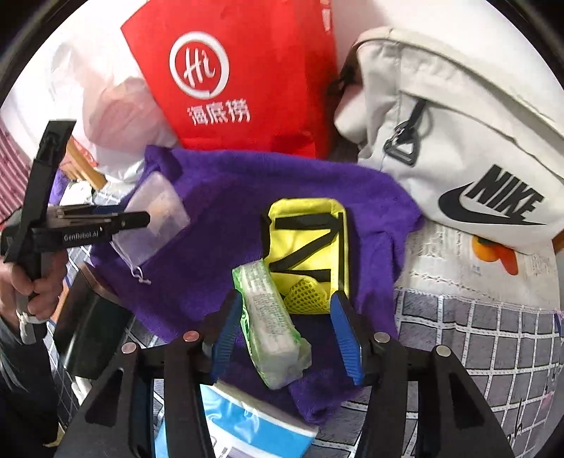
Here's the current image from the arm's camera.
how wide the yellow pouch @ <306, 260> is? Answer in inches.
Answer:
approx. 2.7 in
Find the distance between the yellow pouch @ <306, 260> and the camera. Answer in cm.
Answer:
approx. 17.6 cm
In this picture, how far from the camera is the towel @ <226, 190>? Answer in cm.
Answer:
approx. 25.9 cm
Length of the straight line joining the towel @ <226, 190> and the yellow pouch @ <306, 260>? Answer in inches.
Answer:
approx. 5.7 in
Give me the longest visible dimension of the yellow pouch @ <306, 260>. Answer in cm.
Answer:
approx. 9.7 cm
